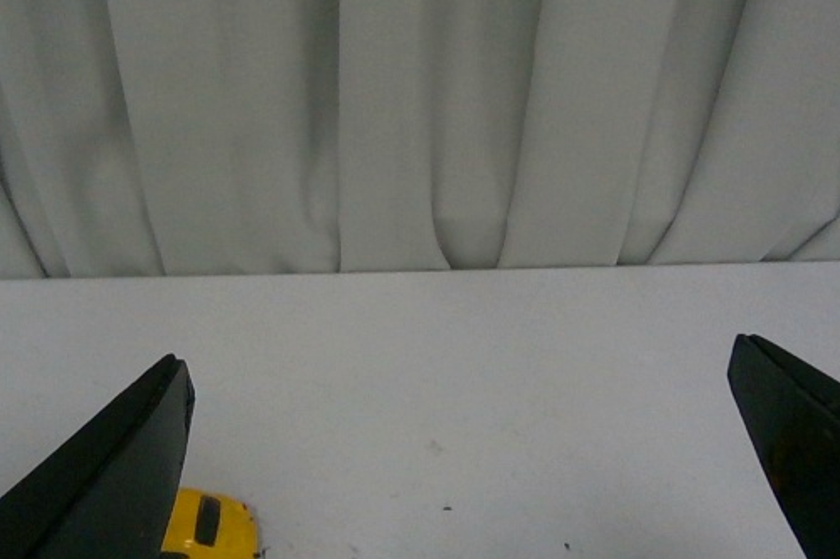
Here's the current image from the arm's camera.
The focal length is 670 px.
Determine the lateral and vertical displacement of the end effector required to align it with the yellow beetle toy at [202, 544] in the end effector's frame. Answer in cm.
It's 9.2 cm left and 22.9 cm down in the gripper's frame.
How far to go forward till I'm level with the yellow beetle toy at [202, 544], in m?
Something like 0.119 m.
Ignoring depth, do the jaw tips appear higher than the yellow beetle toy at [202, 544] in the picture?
Yes.
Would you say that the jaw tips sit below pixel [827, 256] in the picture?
Yes.
